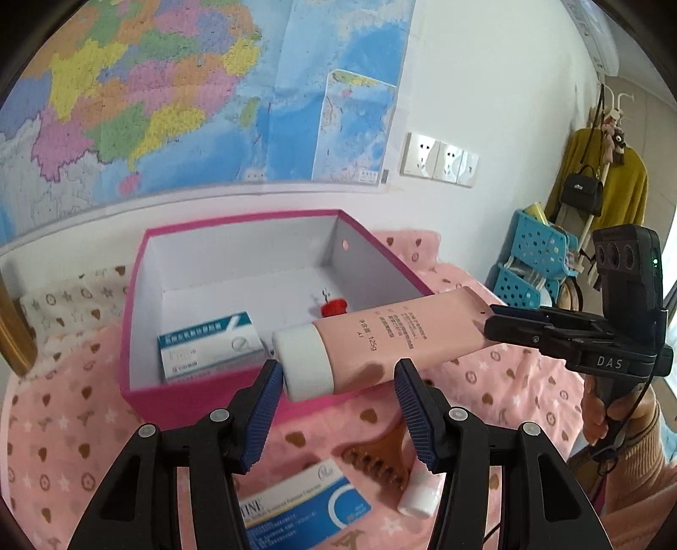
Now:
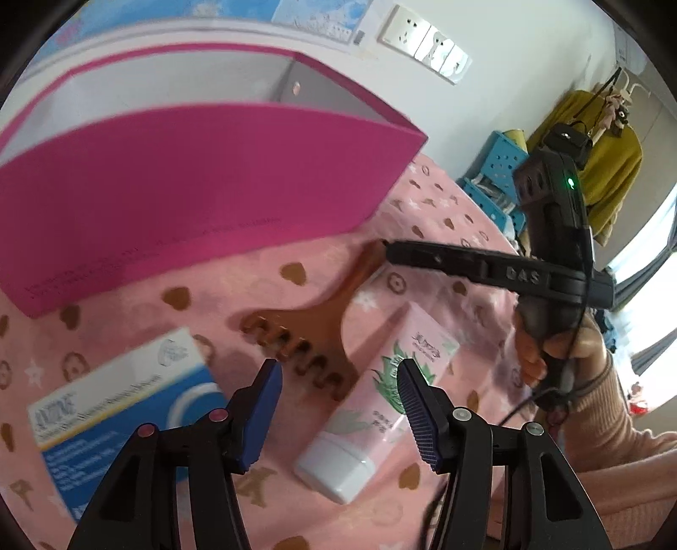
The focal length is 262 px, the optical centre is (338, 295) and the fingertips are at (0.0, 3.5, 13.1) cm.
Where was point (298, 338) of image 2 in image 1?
[376, 458]
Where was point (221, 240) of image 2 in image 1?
[318, 399]
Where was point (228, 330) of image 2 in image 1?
[333, 457]
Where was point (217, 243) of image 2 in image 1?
[316, 401]
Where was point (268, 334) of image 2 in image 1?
[358, 459]
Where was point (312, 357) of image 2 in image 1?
[385, 469]
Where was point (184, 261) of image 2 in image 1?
[297, 415]
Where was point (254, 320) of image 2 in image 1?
[349, 452]
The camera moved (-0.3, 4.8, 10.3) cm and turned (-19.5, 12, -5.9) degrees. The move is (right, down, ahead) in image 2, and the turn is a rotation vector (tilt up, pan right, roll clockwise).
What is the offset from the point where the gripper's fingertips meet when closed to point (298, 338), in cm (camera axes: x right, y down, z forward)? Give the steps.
Match in image 1: (376, 458)
Lens distortion: too large to triangulate
Depth ≈ 13.9 cm
Right of the camera = (x - centre x) × depth / focal length = (298 - 338) × 13.9 / 262 = -2.1 cm
Down from the camera = (y - centre y) × depth / focal length = (338 - 295) × 13.9 / 262 = 2.3 cm
Offset = (right, down, depth) - fingertips = (-2.1, 2.3, 13.9) - (0.0, 3.5, 13.1) = (-2.1, -1.2, 0.8) cm
Between the fingers? maybe
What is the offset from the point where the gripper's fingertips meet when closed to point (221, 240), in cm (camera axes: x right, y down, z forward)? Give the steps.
Match in image 1: (318, 399)
Lens distortion: too large to triangulate
Depth ≈ 14.3 cm
Right of the camera ≈ -7.1 cm
Down from the camera ≈ -3.3 cm
Offset = (right, down, depth) - fingertips = (-7.1, -3.3, 14.3) - (0.0, 3.5, 13.1) = (-7.1, -6.8, 1.2) cm
Between the fingers? no
